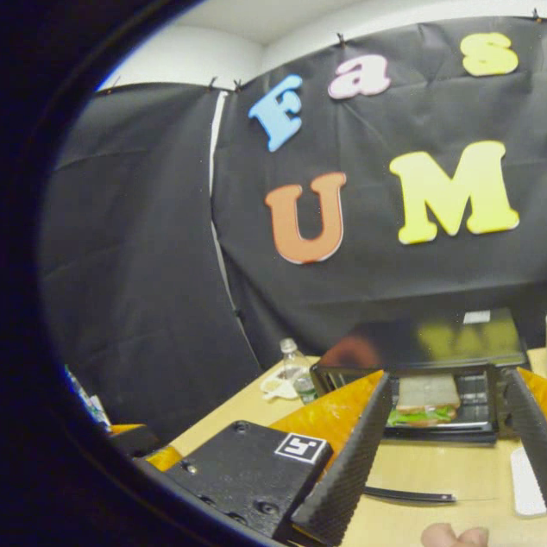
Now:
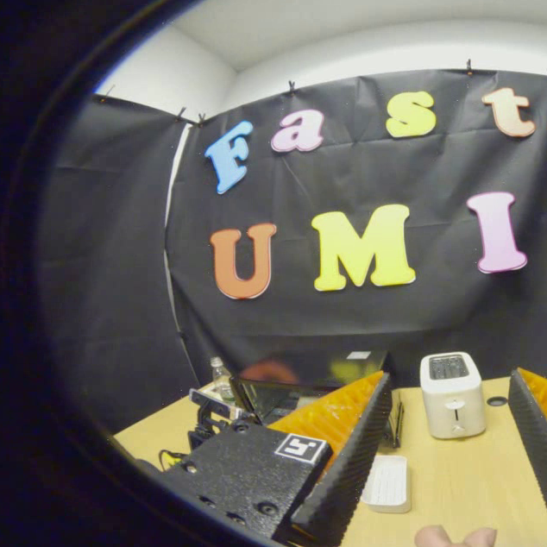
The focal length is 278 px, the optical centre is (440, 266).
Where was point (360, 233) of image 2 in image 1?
[450, 174]
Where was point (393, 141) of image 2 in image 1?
[474, 79]
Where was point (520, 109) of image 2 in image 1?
out of view
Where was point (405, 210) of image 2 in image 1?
[500, 147]
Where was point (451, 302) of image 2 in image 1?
out of view
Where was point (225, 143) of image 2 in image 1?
[272, 100]
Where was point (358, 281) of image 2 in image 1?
[451, 229]
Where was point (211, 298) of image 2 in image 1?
[271, 266]
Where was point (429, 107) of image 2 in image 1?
[507, 47]
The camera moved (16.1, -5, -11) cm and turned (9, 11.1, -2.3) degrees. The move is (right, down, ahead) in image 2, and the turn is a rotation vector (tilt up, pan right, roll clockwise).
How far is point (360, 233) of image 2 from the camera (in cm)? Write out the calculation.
In image 1: (450, 174)
Lens distortion: too large to triangulate
Depth by eye: about 90.4 cm
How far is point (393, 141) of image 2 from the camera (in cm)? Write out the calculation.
In image 1: (474, 79)
Lens distortion: too large to triangulate
Depth by eye: about 91.2 cm
